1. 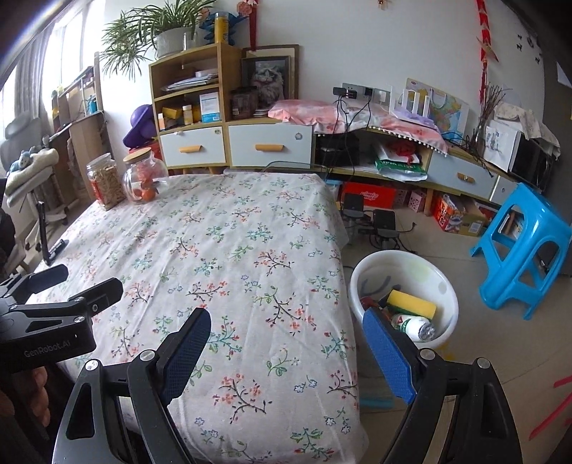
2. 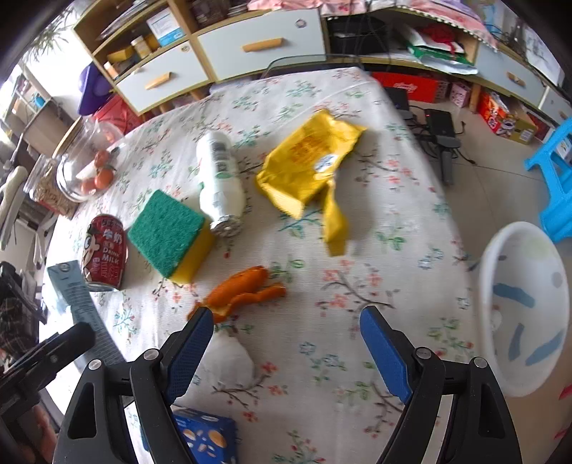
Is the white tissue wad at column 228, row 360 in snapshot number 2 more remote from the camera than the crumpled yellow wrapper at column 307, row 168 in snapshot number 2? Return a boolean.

False

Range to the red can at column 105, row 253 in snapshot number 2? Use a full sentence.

The red can at column 105, row 253 in snapshot number 2 has a depth from the camera of 17.8 centimeters.

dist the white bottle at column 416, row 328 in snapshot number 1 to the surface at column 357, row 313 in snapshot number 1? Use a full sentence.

The white bottle at column 416, row 328 in snapshot number 1 and the surface at column 357, row 313 in snapshot number 1 are 8.8 centimeters apart.

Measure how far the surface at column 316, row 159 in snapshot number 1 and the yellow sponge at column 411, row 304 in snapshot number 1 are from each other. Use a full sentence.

The distance from the surface at column 316, row 159 in snapshot number 1 to the yellow sponge at column 411, row 304 in snapshot number 1 is 78.9 centimeters.

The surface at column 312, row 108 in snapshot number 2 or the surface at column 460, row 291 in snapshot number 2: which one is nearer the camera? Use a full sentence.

Of the surface at column 312, row 108 in snapshot number 2 and the surface at column 460, row 291 in snapshot number 2, nearest the camera position is the surface at column 460, row 291 in snapshot number 2.

